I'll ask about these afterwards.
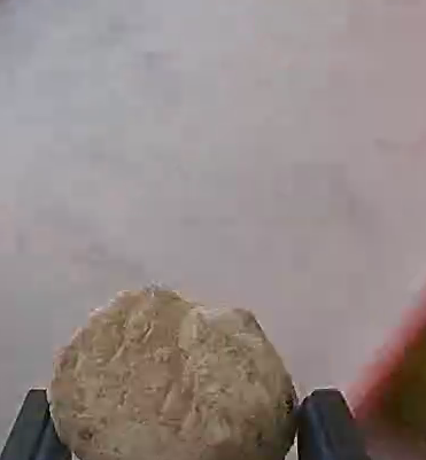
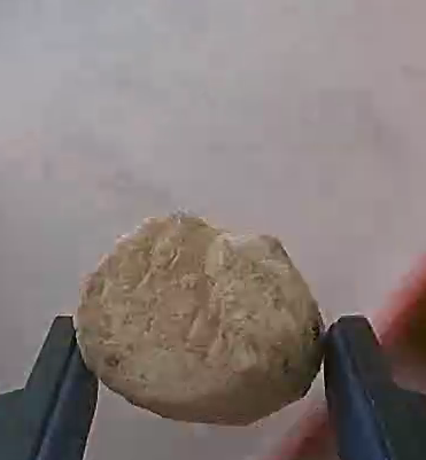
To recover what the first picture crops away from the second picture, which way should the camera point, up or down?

down

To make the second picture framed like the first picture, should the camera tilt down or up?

up

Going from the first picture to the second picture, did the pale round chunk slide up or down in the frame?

up

